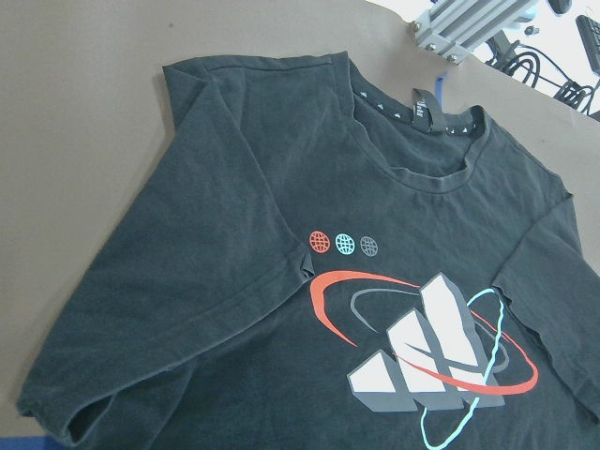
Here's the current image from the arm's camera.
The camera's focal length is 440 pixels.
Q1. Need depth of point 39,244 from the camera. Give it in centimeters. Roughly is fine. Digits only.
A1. 25

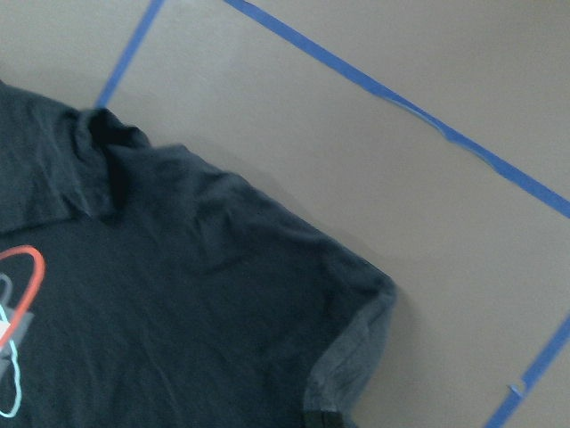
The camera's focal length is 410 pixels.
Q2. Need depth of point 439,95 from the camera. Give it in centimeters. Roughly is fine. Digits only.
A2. 31

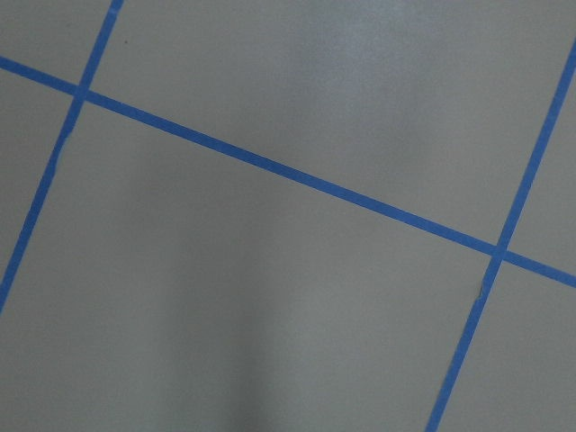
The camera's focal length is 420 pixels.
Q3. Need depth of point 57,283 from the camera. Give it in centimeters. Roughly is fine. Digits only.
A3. 37

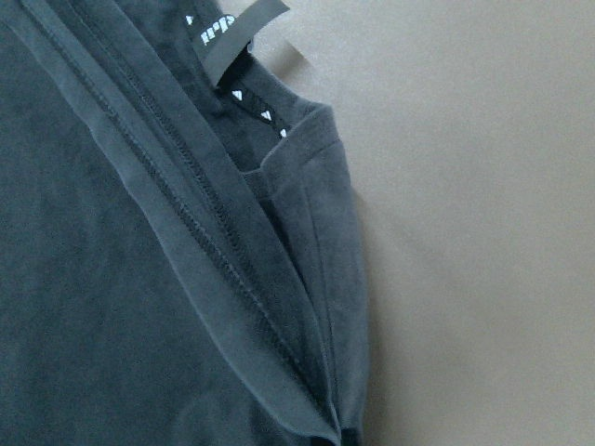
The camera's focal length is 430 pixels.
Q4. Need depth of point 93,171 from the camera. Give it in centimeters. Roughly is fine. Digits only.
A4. 24

